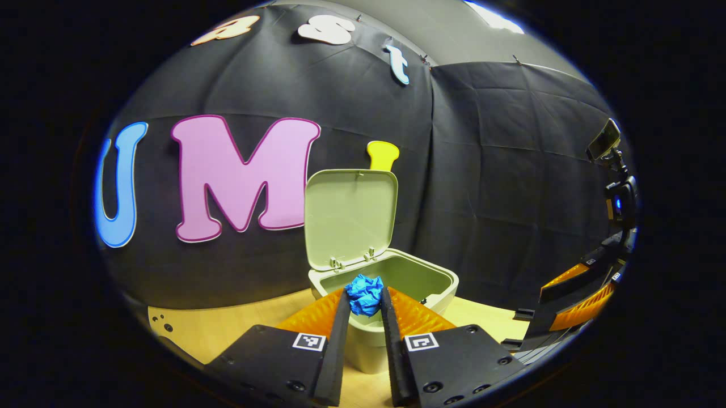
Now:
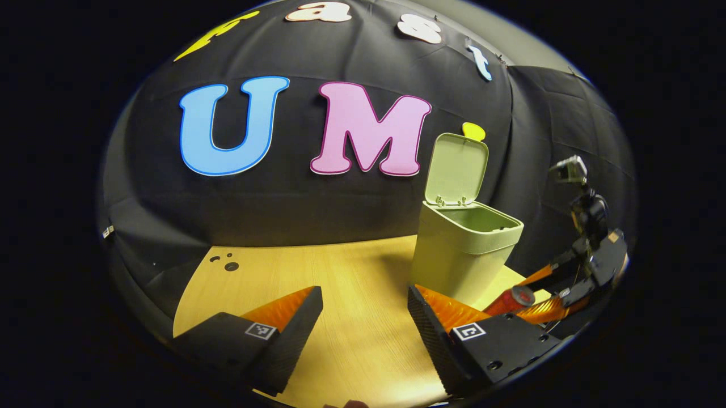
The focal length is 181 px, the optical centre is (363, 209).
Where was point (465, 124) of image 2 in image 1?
[371, 144]
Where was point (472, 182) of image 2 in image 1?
[380, 225]
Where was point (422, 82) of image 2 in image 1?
[311, 96]
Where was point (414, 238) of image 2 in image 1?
hidden
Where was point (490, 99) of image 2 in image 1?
[406, 106]
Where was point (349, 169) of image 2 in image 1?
[220, 232]
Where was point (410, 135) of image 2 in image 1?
[291, 174]
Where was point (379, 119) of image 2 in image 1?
[245, 159]
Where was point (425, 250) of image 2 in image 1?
hidden
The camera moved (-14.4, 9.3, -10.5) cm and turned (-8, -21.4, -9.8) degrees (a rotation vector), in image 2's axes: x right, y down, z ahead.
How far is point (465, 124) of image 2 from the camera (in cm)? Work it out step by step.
Match in image 1: (371, 144)
Lens distortion: too large to triangulate
Depth ≈ 58.0 cm
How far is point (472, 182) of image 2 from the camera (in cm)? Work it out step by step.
Match in image 1: (380, 225)
Lens distortion: too large to triangulate
Depth ≈ 44.8 cm
